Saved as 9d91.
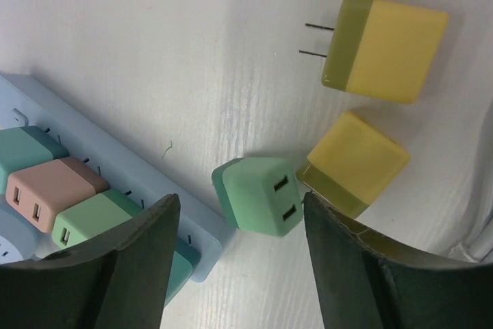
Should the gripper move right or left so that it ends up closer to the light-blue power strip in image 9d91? left
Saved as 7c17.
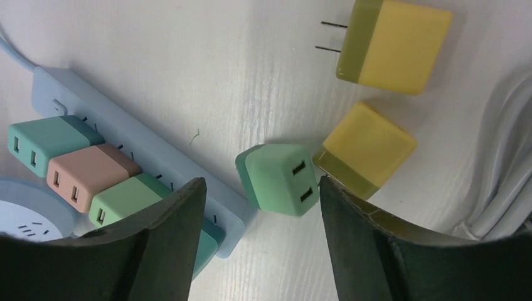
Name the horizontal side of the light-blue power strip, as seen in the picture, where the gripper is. right
